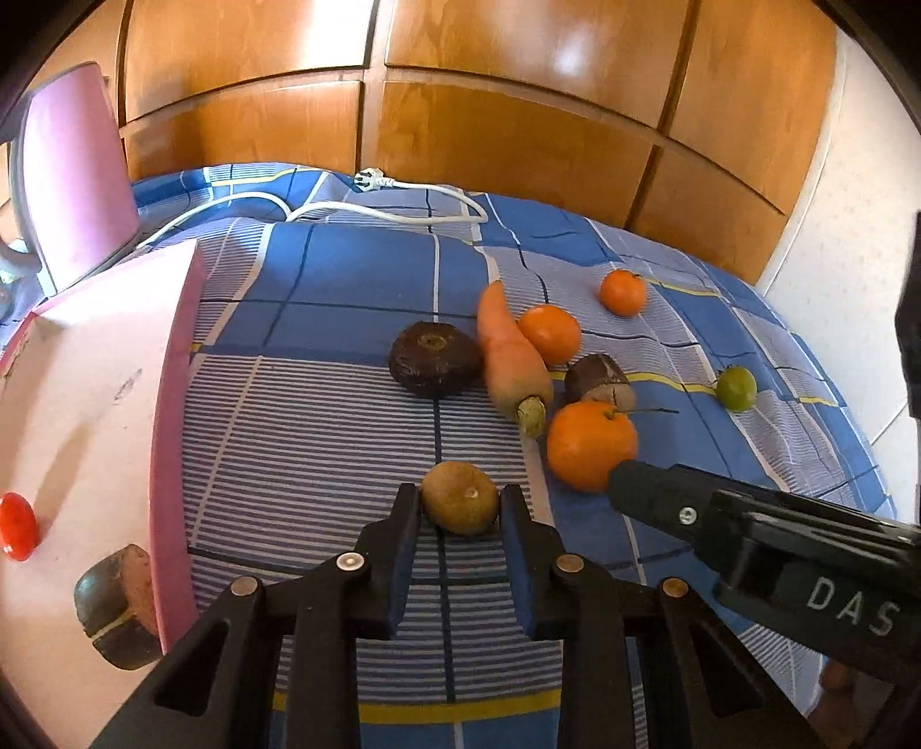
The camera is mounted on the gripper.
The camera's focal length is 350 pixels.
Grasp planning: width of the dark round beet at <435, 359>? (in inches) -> 1.6
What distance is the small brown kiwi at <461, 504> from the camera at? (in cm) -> 11.2
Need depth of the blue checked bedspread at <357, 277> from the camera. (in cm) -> 21.8
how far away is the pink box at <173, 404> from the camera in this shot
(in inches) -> 4.5
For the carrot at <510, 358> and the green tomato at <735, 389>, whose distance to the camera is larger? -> green tomato
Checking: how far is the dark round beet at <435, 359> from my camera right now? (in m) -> 0.157
